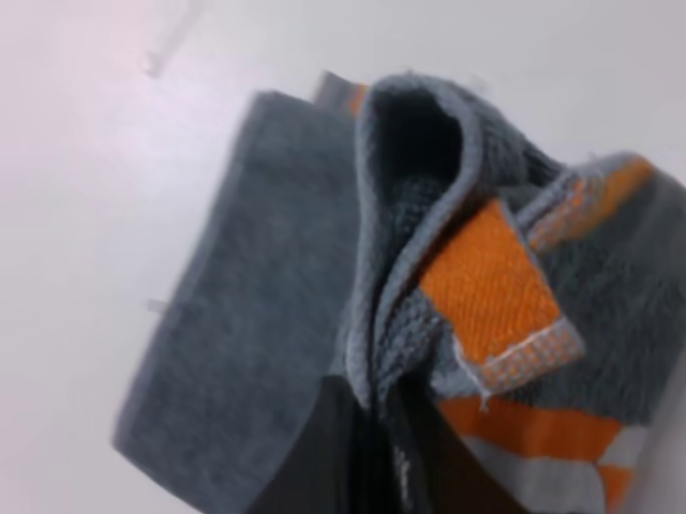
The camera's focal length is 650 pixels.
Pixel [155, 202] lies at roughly 0.28m from the camera.
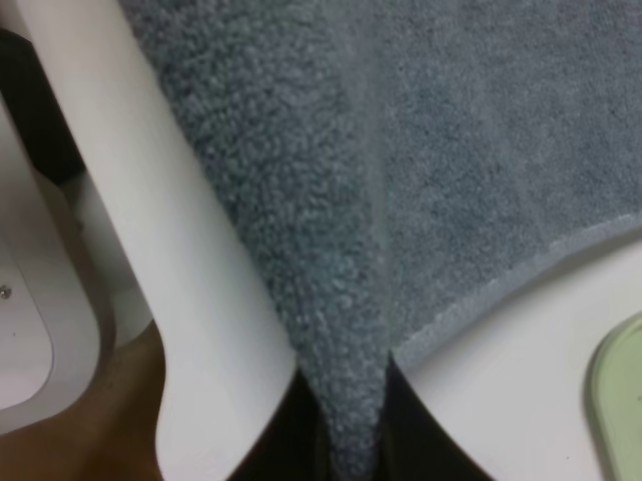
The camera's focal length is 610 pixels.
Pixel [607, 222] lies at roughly 0.25m from the camera.
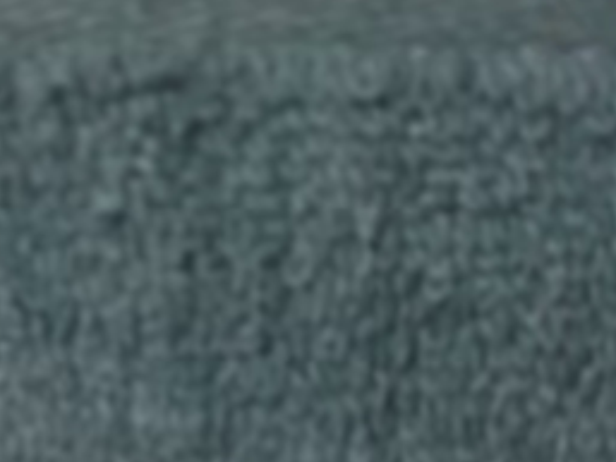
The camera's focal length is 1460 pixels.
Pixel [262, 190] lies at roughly 0.10m from the camera.
